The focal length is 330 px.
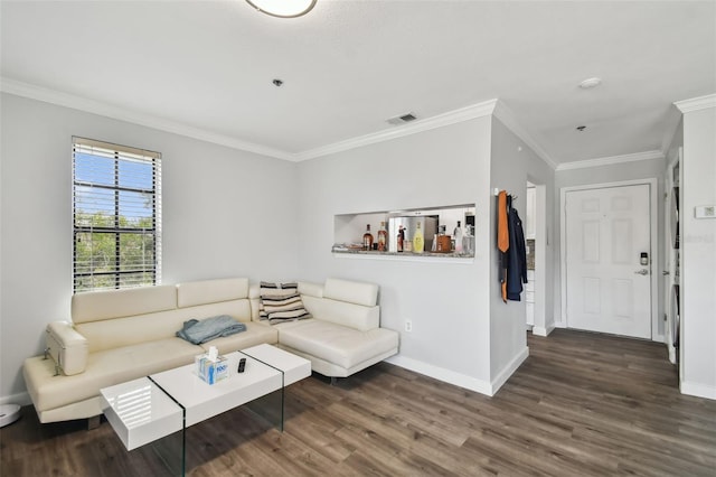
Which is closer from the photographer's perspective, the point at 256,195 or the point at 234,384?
the point at 234,384

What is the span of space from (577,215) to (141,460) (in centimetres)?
553

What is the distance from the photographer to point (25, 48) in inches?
82.7

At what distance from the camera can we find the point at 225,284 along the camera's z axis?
145 inches

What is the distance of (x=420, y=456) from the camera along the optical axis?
81.4 inches

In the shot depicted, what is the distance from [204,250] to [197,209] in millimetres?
451

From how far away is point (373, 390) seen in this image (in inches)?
116

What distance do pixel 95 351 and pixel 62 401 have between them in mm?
632

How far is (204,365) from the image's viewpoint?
2.26 metres

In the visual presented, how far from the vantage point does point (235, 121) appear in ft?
11.0

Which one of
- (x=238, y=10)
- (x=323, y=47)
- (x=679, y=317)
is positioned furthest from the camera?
(x=679, y=317)

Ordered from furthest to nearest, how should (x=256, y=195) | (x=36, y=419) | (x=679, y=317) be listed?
(x=256, y=195) → (x=679, y=317) → (x=36, y=419)

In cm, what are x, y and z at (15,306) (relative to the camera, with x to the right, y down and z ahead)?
(-267, 53, 259)

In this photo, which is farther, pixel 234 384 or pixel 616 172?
pixel 616 172

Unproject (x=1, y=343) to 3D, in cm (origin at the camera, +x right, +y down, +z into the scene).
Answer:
(-272, 80, 254)

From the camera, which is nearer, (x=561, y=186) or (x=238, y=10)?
(x=238, y=10)

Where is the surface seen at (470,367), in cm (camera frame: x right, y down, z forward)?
(101, 116, 297)

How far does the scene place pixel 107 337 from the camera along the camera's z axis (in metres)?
2.78

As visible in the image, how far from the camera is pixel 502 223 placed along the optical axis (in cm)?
292

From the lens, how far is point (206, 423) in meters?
2.42

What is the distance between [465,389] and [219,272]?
2868 mm

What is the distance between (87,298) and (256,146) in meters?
2.37

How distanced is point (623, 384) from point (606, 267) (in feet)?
6.66
